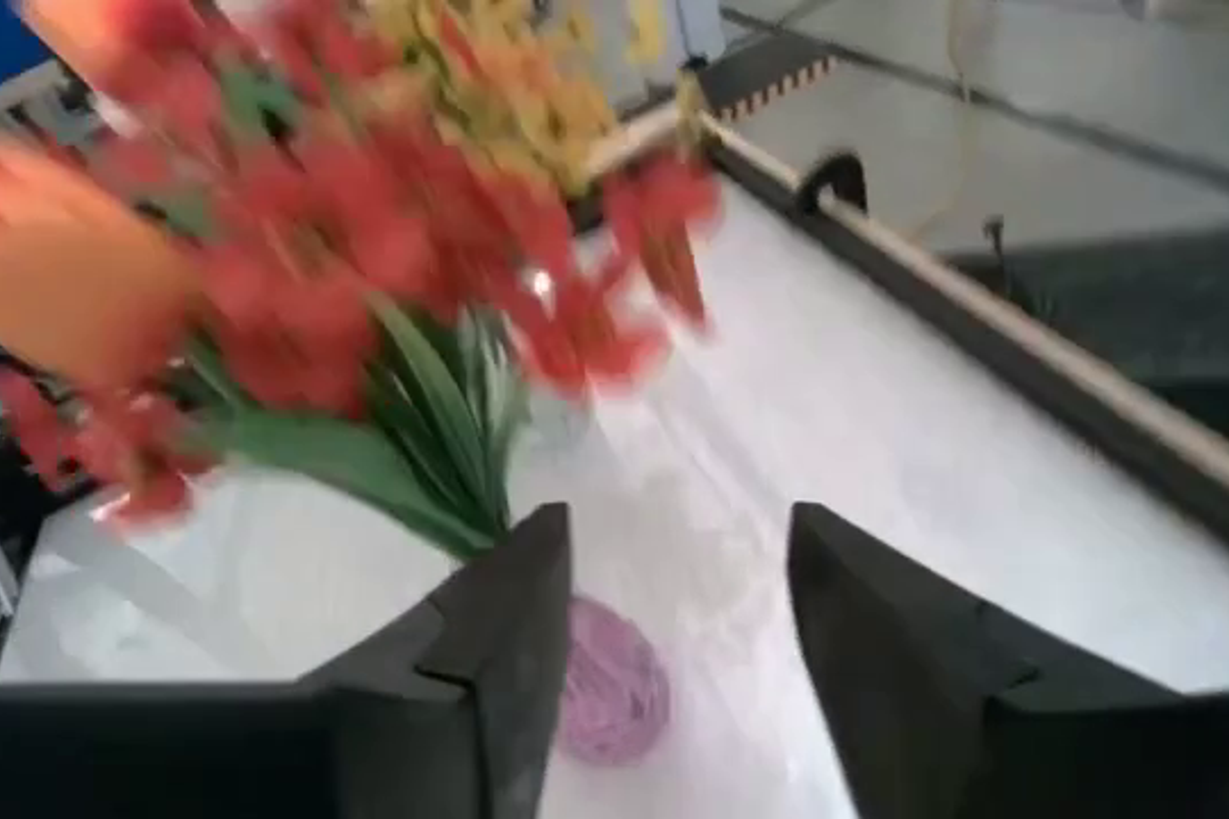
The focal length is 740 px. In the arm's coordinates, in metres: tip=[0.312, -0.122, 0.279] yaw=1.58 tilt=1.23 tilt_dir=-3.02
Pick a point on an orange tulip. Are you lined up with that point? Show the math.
Orange tulip: at (48, 262)
Going straight down, the gripper lands: below the image
Offset right in the image ≈ -0.102 m
Offset up in the image ≈ 0.047 m
Image right, in the arm's axes = (cos(yaw), sin(yaw)) = (cos(1.58), sin(1.58)) = (-0.009, 1.000)
Image up, in the arm's axes = (-sin(yaw), cos(yaw)) = (-1.000, -0.009)
Move = offset right × image right + offset up × image up = -0.102 × (-0.009, 1.000) + 0.047 × (-1.000, -0.009) = (-0.046, -0.102) m
Goal = tip + move = (0.312, -0.122) + (-0.046, -0.102) = (0.266, -0.224) m
Length of the move = √((-0.046)² + (-0.102)²) = 0.112 m
Lined up (within 0.02 m)? 0.112 ≥ 0.02, so no
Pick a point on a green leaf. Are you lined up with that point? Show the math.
Green leaf: at (333, 451)
Going straight down, the gripper lands: below the image
Offset right in the image ≈ -0.088 m
Offset up in the image ≈ 0.059 m
Image right, in the arm's axes = (cos(yaw), sin(yaw)) = (cos(1.58), sin(1.58)) = (-0.009, 1.000)
Image up, in the arm's axes = (-sin(yaw), cos(yaw)) = (-1.000, -0.009)
Move = offset right × image right + offset up × image up = -0.088 × (-0.009, 1.000) + 0.059 × (-1.000, -0.009) = (-0.058, -0.089) m
Goal = tip + move = (0.312, -0.122) + (-0.058, -0.089) = (0.254, -0.211) m
Length of the move = √((-0.058)² + (-0.089)²) = 0.106 m
Lined up (within 0.02 m)? 0.106 ≥ 0.02, so no
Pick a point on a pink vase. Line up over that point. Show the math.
Pink vase: at (615, 690)
Going straight down, the gripper lands: below the image
Offset right in the image ≈ -0.083 m
Offset up in the image ≈ 0.104 m
Image right, in the arm's axes = (cos(yaw), sin(yaw)) = (cos(1.58), sin(1.58)) = (-0.009, 1.000)
Image up, in the arm's axes = (-sin(yaw), cos(yaw)) = (-1.000, -0.009)
Move = offset right × image right + offset up × image up = -0.083 × (-0.009, 1.000) + 0.104 × (-1.000, -0.009) = (-0.103, -0.084) m
Goal = tip + move = (0.312, -0.122) + (-0.103, -0.084) = (0.209, -0.206) m
Length of the move = √((-0.103)² + (-0.084)²) = 0.133 m
Lined up already (within 0.02 m)? 0.133 ≥ 0.02, so no
